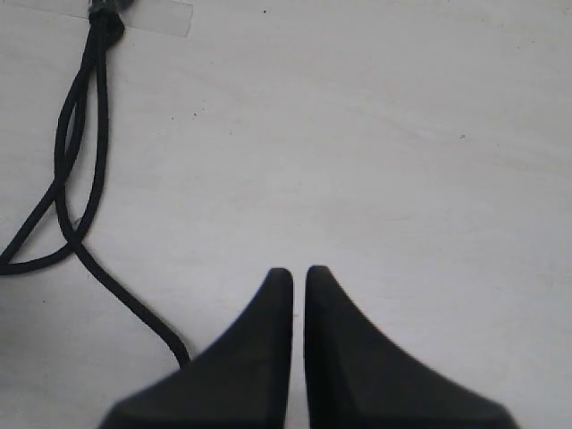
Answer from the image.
Q1. The spot at pixel (321, 376) and the spot at pixel (98, 347): which is further from the camera?
[A] the spot at pixel (321, 376)
[B] the spot at pixel (98, 347)
A1. B

Q2. The spot at pixel (308, 31) and the spot at pixel (263, 218): which is further from the camera?
[A] the spot at pixel (308, 31)
[B] the spot at pixel (263, 218)
A2. A

Q3. The spot at pixel (385, 56) and the spot at pixel (149, 217): which is further from the camera?
[A] the spot at pixel (385, 56)
[B] the spot at pixel (149, 217)
A3. A

Q4. Find the depth of the spot at pixel (381, 163).
[A] 0.321 metres
[B] 0.227 metres
[C] 0.161 metres
[D] 0.455 metres
A4. A

